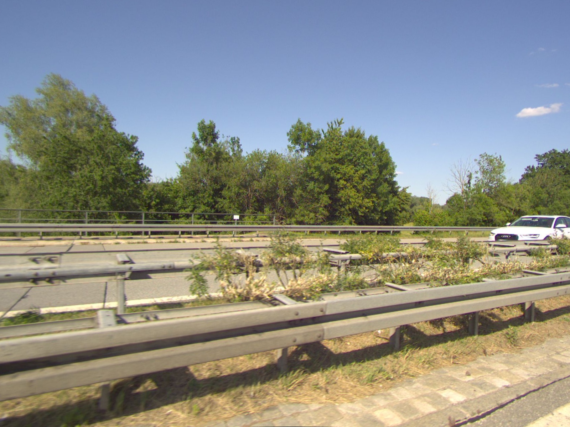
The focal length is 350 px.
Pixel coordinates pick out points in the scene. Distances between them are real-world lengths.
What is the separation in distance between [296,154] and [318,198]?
474 cm

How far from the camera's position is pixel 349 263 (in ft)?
15.9

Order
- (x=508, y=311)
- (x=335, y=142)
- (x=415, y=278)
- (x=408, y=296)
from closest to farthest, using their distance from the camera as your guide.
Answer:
1. (x=408, y=296)
2. (x=415, y=278)
3. (x=508, y=311)
4. (x=335, y=142)

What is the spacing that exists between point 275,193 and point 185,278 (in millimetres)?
30611

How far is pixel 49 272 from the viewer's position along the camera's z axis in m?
3.07

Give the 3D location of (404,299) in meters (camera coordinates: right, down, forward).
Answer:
(1.08, 0.75, 3.12)

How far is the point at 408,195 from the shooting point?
53.0 m

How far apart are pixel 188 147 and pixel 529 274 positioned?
3534cm

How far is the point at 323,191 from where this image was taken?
3386 centimetres

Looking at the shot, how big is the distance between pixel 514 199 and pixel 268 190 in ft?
199

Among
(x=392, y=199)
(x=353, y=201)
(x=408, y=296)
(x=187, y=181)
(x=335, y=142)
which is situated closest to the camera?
(x=408, y=296)

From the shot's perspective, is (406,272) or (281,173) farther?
(281,173)

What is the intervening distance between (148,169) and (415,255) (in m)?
29.1

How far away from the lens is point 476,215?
58078 millimetres

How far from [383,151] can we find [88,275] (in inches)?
1729

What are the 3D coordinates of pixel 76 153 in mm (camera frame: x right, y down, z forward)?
(-13375, -3701, 22885)

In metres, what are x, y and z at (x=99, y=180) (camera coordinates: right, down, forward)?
(-10.76, -1.82, 20.74)

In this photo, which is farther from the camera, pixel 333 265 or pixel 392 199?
pixel 392 199

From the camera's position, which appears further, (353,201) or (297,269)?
(353,201)

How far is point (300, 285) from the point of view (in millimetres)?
2942

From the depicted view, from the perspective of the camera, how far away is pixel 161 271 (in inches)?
156

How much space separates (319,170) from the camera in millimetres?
34378

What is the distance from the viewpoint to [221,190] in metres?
31.2
